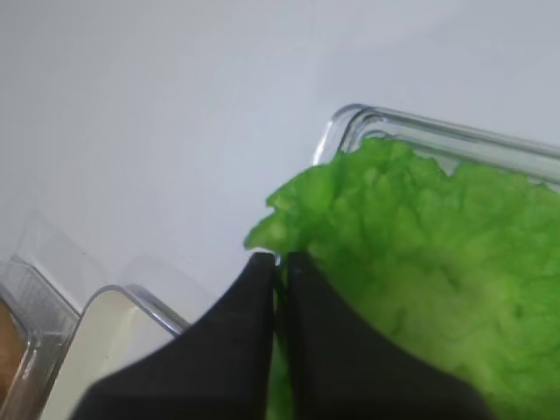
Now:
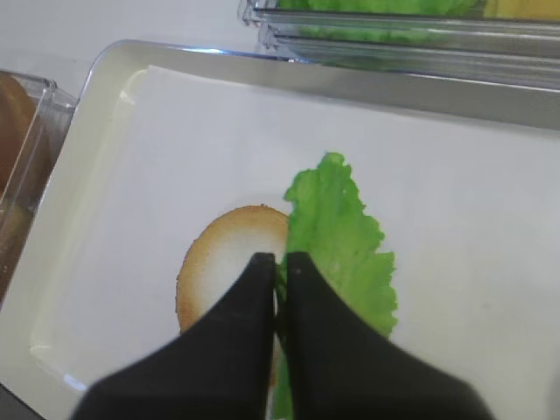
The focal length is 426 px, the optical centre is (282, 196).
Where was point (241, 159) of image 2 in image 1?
out of view
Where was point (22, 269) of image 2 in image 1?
out of view
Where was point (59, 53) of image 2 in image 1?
[73, 237]
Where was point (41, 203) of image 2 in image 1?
out of view
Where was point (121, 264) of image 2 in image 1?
out of view
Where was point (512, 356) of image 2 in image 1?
out of view
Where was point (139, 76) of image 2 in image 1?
[140, 310]
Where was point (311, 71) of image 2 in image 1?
out of view
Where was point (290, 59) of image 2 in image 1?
out of view
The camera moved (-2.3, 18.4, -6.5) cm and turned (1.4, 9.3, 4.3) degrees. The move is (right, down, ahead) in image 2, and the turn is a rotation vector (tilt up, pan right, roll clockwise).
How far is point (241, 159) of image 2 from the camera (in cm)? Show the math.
Match in image 1: out of view, so can't triangulate
Depth by eye ≈ 27.4 cm
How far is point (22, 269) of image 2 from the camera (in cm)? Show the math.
Match in image 1: out of view, so can't triangulate
Depth by eye ≈ 30.4 cm
